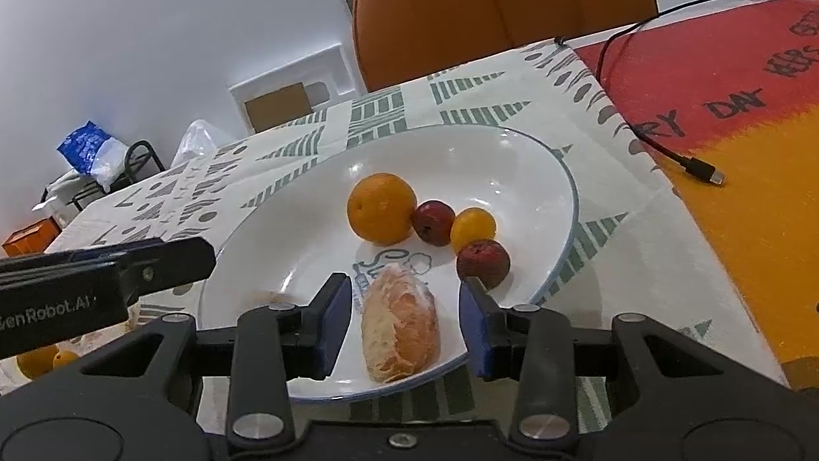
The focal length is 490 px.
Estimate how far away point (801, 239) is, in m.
0.18
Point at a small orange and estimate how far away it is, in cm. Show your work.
Pixel: (380, 207)
Edges: (373, 243), (387, 173)
Size in pixels = sqrt((387 - 373)**2 + (243 - 173)**2) = 71 px
Actual size ~ 4.2 cm
Depth = focal length * actual size / size in pixels = 490 * 4.2 / 71 = 29.0 cm
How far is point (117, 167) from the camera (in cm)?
176.9
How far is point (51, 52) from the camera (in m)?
1.70
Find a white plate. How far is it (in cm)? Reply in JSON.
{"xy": [285, 249], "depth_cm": 30.6}
